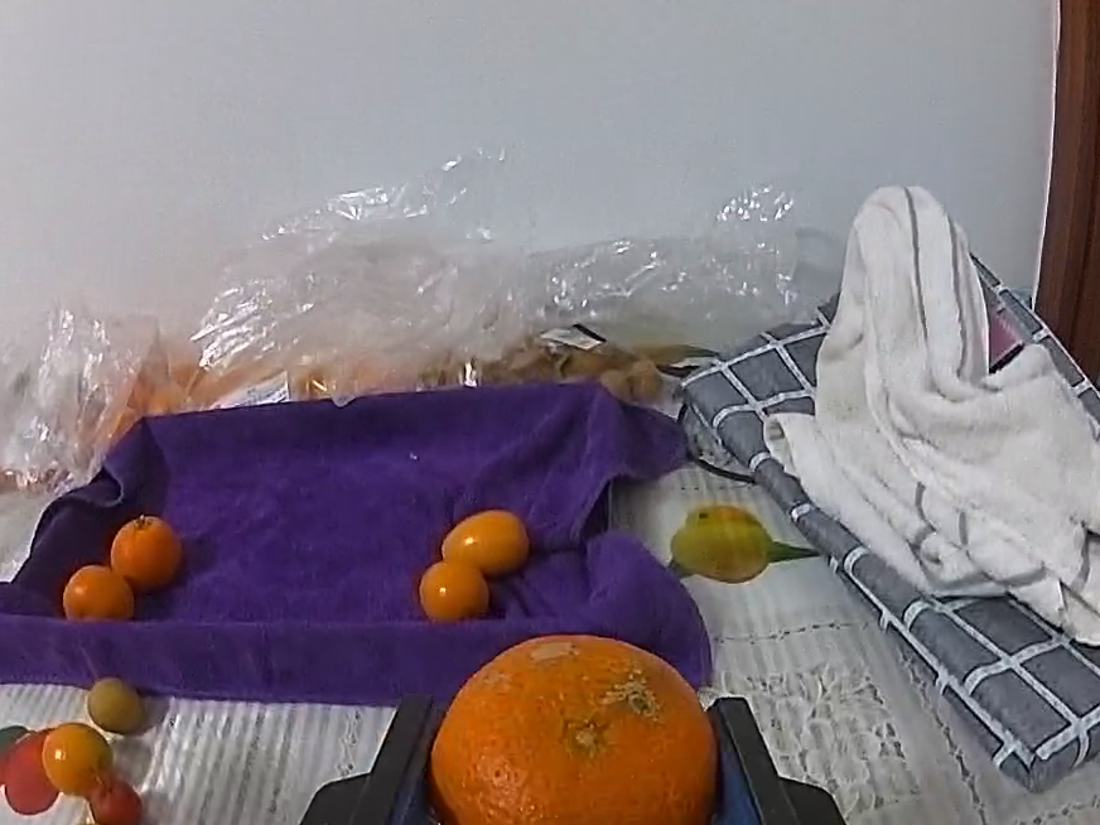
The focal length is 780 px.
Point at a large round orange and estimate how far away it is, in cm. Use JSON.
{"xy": [574, 773], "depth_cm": 9.2}
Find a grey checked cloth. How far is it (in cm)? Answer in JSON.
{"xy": [1038, 660], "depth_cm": 27.8}
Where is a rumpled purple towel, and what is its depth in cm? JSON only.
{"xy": [357, 496], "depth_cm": 44.7}
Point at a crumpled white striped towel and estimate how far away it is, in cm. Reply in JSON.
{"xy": [975, 420], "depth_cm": 31.2}
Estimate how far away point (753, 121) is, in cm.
50.4
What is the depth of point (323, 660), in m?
0.317
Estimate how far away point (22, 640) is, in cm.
32.6
